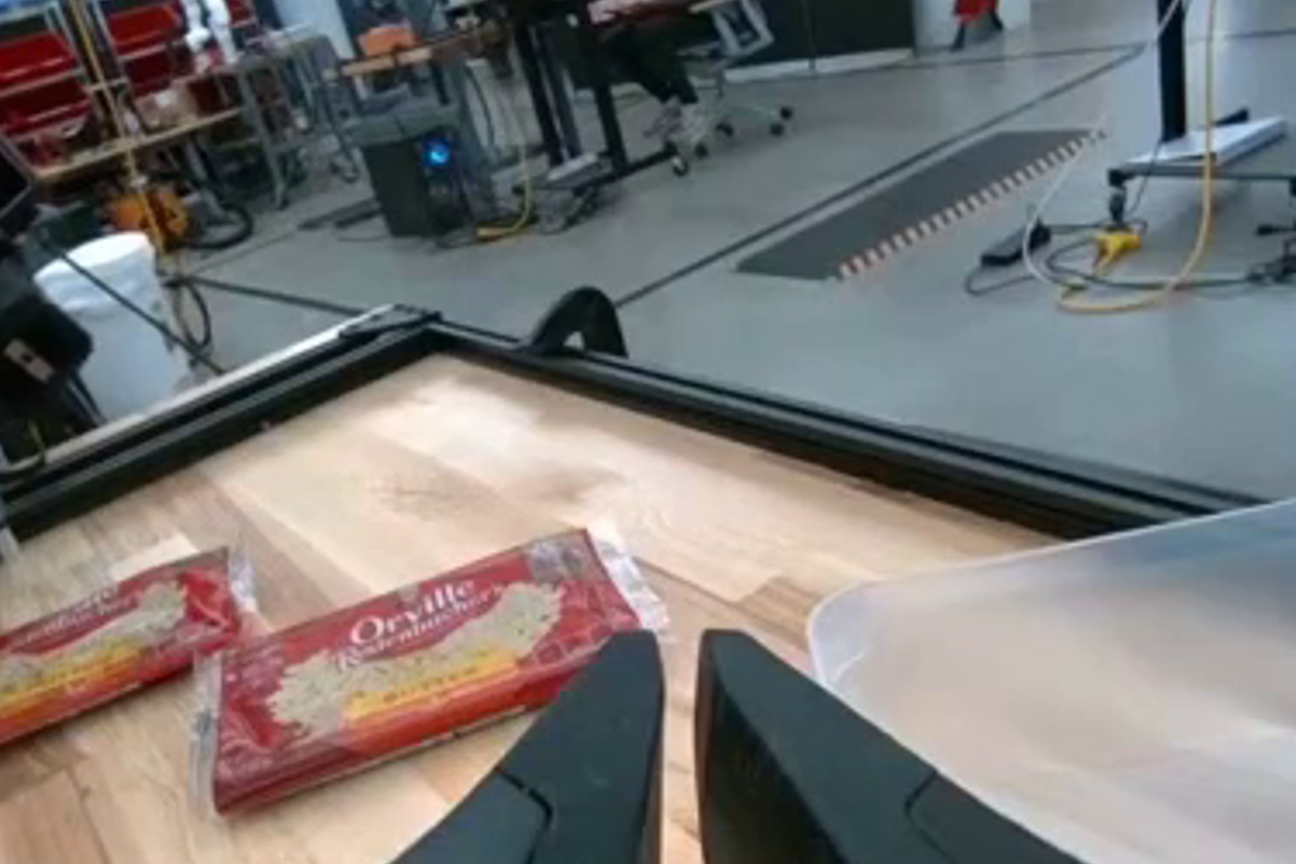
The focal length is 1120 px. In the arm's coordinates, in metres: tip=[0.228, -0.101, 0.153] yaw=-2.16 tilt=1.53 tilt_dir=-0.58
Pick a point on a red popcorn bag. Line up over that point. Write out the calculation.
Red popcorn bag: pixel (447, 654)
Spot straight below the gripper: below the picture
Error right in the picture ≈ -0.083 m
Error up in the picture ≈ 0.222 m
Picture right, in the arm's axes = (cos(yaw), sin(yaw)) = (cos(-2.16), sin(-2.16)) = (-0.556, -0.831)
Picture up, in the arm's axes = (-sin(yaw), cos(yaw)) = (0.831, -0.556)
Move = error right * picture right + error up * picture up = -0.083 * (-0.556, -0.831) + 0.222 * (0.831, -0.556) = (0.231, -0.054) m
Goal = tip + move = (0.228, -0.101) + (0.231, -0.054) = (0.459, -0.155) m
Distance to move = sqrt(0.231^2 + (-0.054)^2) = 0.237 m
Lined up to begin with (within 0.02 m)? 0.237 >= 0.02, so no
